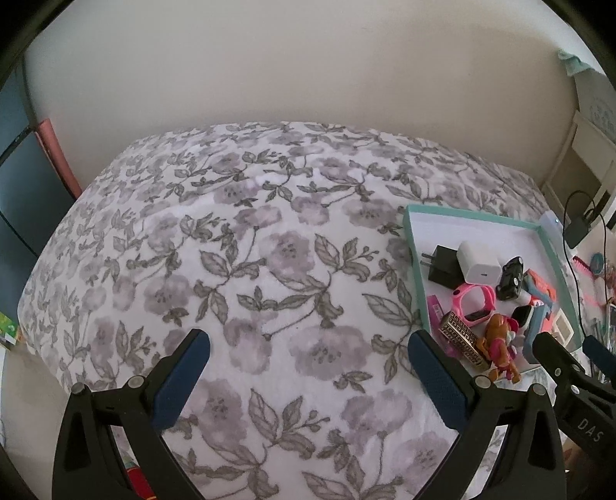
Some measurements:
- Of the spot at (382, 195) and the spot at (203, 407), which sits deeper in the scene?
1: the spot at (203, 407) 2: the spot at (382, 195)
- 2
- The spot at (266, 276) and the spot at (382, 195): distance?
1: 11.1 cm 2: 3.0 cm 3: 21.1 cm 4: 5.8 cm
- 3
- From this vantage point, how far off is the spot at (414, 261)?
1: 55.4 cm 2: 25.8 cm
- 2
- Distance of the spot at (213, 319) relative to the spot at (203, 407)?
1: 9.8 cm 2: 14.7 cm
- 1
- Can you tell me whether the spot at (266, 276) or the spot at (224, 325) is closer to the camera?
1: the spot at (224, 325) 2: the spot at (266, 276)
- 1
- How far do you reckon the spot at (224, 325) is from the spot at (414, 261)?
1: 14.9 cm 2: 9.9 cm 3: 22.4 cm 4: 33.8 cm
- 3
